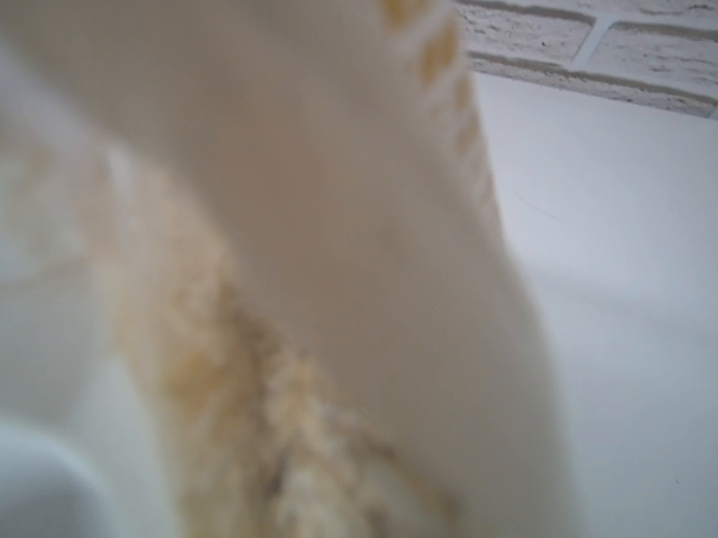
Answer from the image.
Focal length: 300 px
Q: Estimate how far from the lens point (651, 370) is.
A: The depth is 190 millimetres.
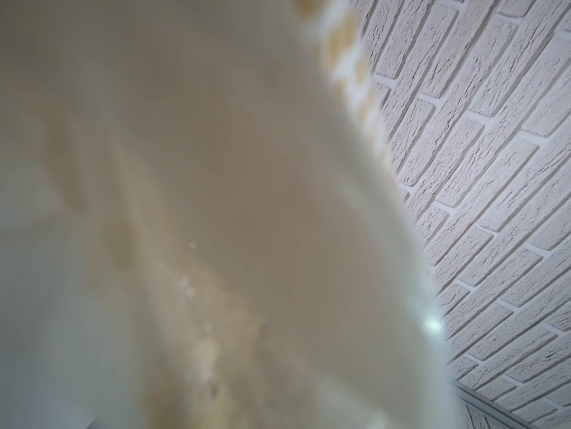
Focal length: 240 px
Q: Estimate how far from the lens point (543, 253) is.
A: The depth is 555 millimetres.
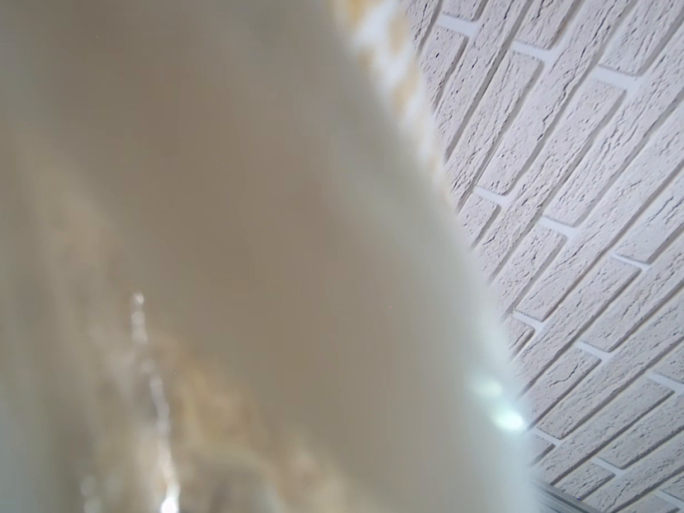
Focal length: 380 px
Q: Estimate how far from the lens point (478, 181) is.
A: The depth is 610 millimetres.
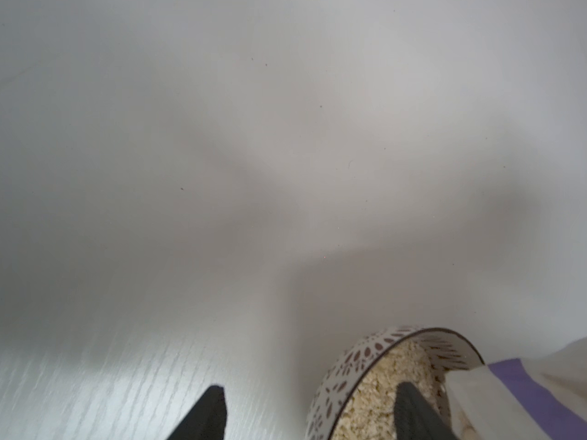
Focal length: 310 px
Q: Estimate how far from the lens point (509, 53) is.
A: The depth is 248 millimetres.
